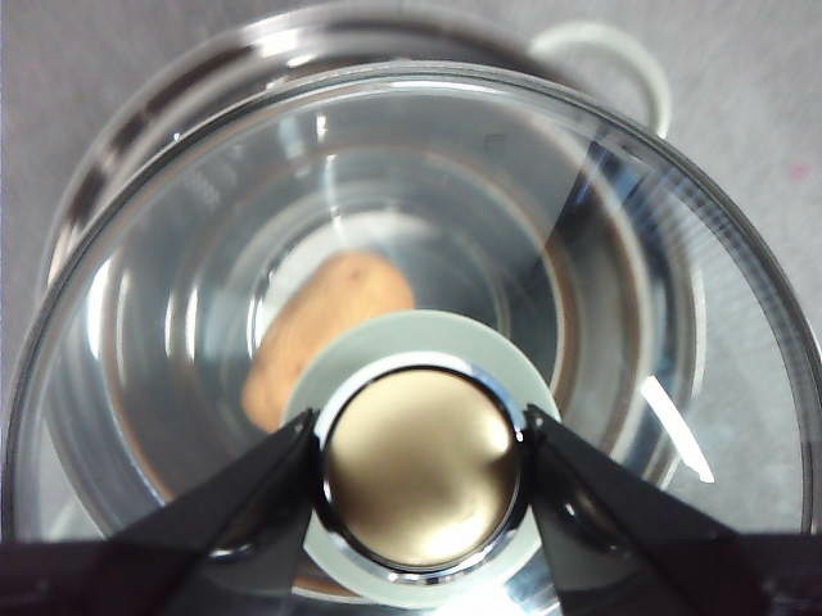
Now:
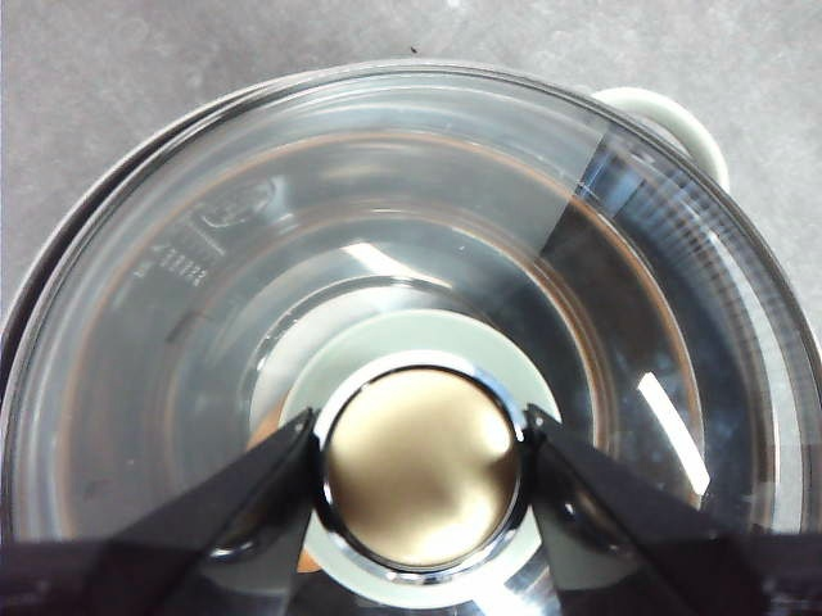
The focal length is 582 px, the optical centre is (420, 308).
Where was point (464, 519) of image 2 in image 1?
moved
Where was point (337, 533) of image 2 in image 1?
moved
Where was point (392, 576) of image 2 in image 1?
moved
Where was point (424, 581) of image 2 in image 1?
moved
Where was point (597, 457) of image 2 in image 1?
on the gripper
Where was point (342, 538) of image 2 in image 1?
moved
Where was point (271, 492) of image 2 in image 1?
on the gripper
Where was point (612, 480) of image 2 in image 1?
on the gripper
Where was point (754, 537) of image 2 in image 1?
on the gripper
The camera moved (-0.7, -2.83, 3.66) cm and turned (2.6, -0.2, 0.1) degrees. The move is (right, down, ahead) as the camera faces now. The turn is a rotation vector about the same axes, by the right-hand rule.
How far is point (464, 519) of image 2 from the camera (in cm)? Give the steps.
In image 1: it moved, so can't triangulate
Depth by eye: about 11.7 cm
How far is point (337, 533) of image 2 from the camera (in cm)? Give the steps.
In image 1: it moved, so can't triangulate
Depth by eye: about 11.8 cm
